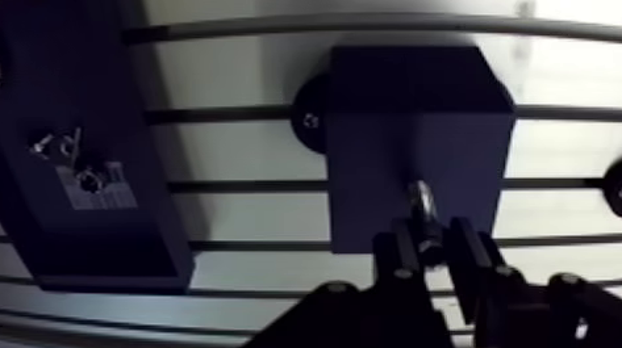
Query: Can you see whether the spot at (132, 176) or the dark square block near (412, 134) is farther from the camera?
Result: The spot at (132, 176) is deeper.
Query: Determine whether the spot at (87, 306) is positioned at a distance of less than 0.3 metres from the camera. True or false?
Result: false
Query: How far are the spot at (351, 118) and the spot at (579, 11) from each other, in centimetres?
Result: Around 14 centimetres.
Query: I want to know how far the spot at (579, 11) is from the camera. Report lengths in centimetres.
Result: It's about 22 centimetres away.
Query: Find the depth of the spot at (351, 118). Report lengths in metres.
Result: Depth: 0.19 metres.
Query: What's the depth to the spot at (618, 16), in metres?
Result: The spot at (618, 16) sits about 0.22 metres away.
